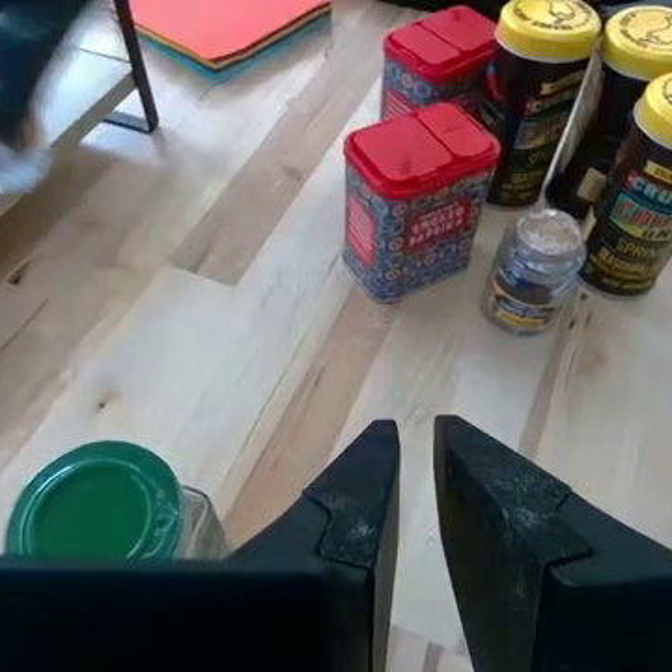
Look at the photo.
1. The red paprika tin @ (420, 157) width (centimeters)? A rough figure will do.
7
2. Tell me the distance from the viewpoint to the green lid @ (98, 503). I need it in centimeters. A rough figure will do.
15
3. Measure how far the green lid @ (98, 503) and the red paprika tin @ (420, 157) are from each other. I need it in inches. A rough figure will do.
8
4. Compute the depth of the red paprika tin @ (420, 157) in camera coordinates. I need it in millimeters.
274
